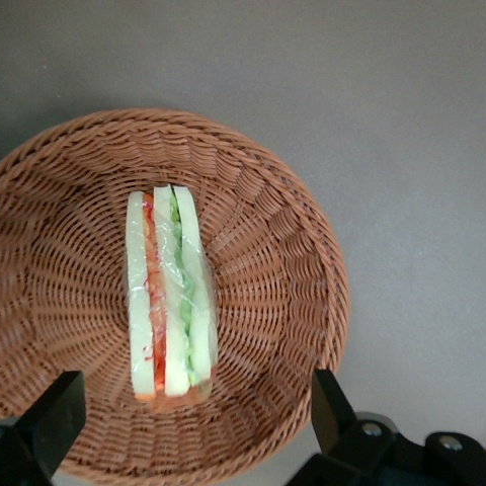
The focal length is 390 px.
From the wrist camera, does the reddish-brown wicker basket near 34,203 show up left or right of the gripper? left
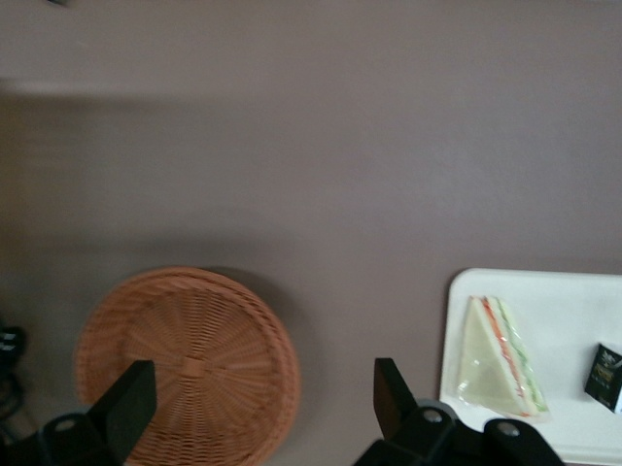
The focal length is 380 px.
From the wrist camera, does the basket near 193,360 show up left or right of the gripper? left
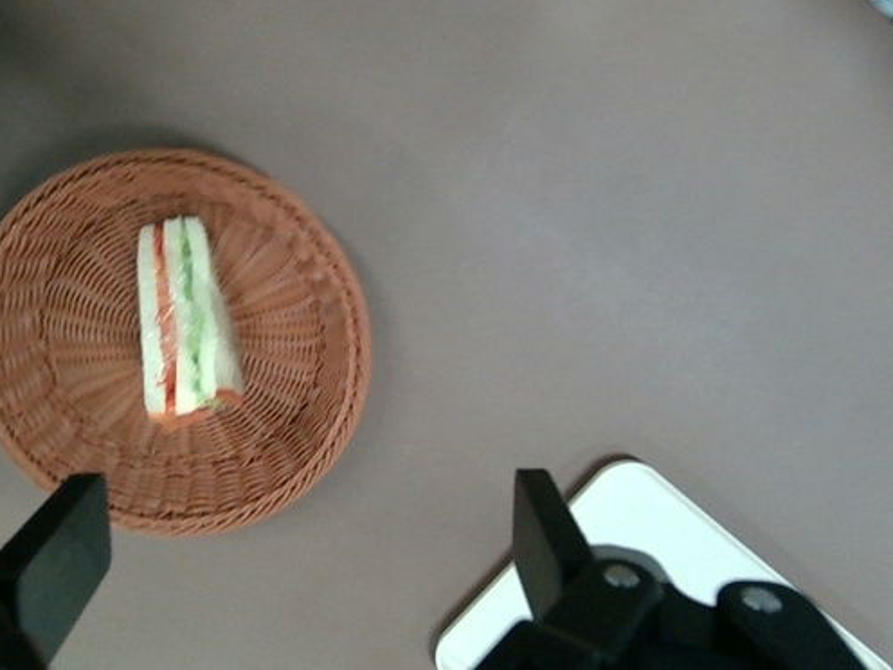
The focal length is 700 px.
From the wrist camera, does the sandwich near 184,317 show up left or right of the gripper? left
